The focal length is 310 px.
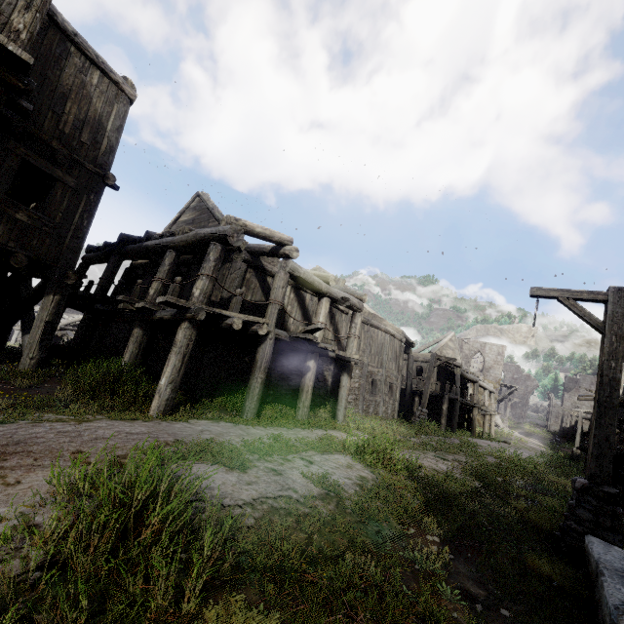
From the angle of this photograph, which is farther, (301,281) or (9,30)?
(301,281)

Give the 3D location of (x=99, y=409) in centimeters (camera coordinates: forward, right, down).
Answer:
(612, -416, 190)

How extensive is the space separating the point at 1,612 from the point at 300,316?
38.5 feet

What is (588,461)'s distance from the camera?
5.50 metres

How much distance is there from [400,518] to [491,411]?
3206 centimetres

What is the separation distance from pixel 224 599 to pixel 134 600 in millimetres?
627

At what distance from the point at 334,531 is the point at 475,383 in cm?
2860

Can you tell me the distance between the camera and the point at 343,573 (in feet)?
10.1

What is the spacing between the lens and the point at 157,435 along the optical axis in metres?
5.09

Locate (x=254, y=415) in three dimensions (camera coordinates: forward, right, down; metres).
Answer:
(8.51, -1.56, 2.83)

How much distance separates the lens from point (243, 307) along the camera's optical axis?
1112 cm

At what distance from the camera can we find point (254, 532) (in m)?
3.09

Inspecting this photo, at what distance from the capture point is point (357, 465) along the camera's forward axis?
6.43 metres

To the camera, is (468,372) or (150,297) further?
(468,372)

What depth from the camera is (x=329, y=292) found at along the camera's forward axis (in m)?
11.2

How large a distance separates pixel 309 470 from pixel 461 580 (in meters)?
2.51

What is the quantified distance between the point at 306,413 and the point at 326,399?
472cm

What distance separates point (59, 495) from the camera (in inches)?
110

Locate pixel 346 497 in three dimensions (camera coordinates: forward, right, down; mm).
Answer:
(4660, 517, 2774)

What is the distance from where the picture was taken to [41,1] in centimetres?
557

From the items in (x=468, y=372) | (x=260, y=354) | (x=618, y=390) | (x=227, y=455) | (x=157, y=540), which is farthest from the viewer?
(x=468, y=372)

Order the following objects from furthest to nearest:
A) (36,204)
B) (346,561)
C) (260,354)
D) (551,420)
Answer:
(551,420) → (36,204) → (260,354) → (346,561)
